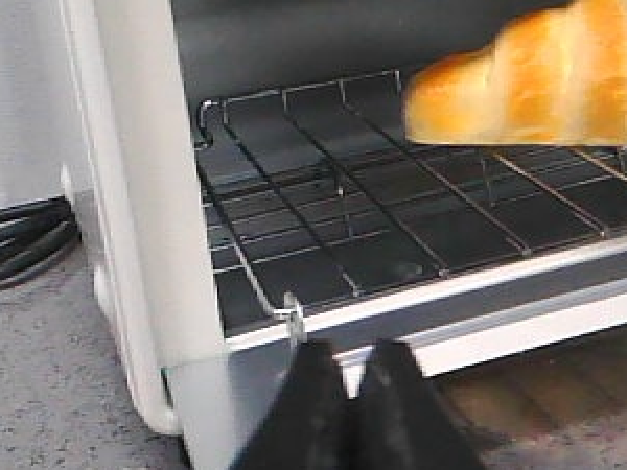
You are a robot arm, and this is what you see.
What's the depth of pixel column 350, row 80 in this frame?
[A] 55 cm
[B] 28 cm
A
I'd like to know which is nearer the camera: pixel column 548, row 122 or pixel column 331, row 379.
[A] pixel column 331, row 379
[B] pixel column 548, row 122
A
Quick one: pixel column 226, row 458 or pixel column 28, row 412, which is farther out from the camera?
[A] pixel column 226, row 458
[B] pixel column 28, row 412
B
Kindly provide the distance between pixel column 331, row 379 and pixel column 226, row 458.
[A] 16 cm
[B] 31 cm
A
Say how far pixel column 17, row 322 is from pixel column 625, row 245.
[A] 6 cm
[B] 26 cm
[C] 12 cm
B
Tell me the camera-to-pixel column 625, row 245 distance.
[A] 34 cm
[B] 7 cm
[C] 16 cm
A
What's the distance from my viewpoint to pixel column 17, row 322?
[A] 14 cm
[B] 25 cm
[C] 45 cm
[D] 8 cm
C
